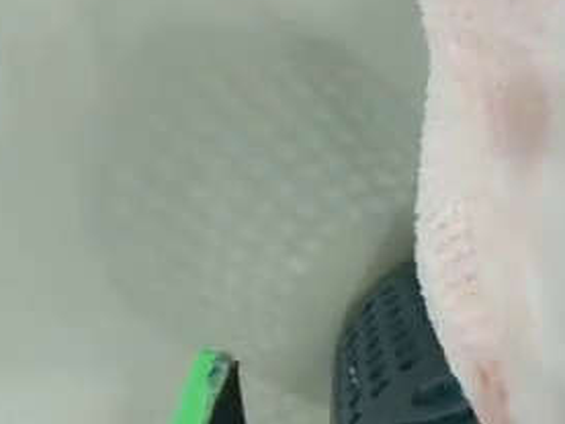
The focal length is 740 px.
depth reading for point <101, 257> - 22.0 in
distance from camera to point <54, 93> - 20.4 in
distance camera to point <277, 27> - 20.1 in
